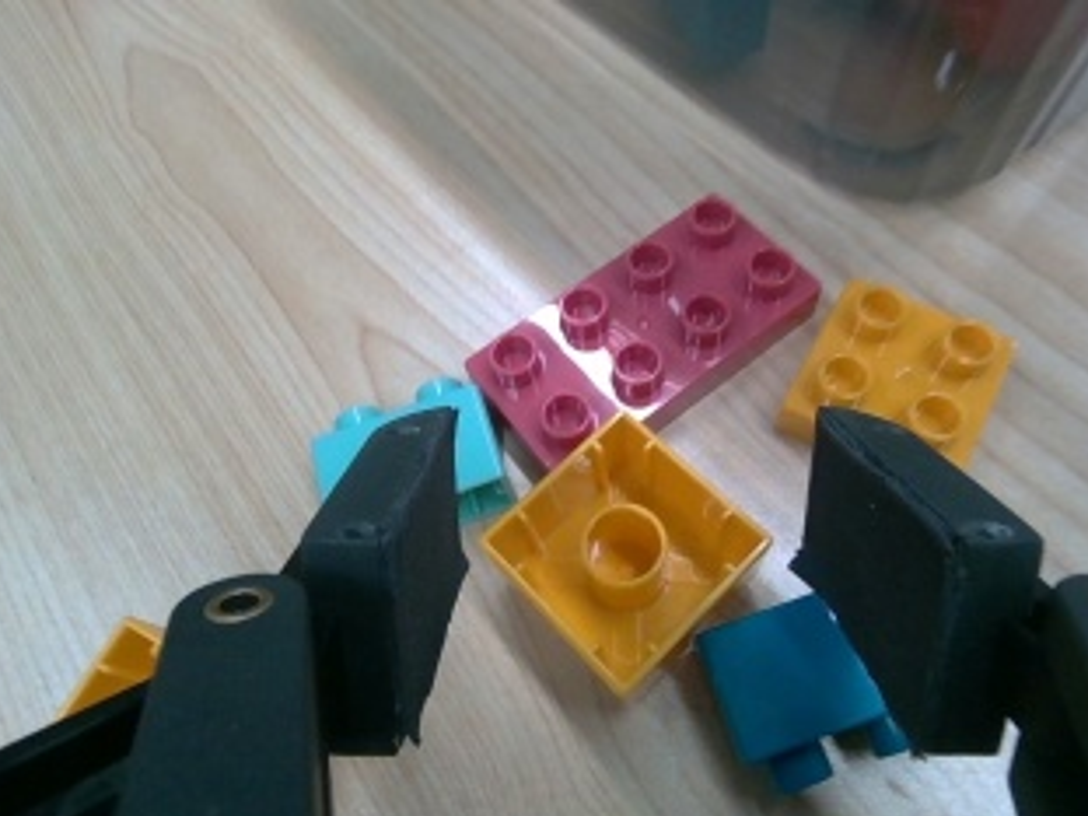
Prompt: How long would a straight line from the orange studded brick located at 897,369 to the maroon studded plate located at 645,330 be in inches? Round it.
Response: about 2 inches

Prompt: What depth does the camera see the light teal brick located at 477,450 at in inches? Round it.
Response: about 5 inches

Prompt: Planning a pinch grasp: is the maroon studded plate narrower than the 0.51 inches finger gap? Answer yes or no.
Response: no

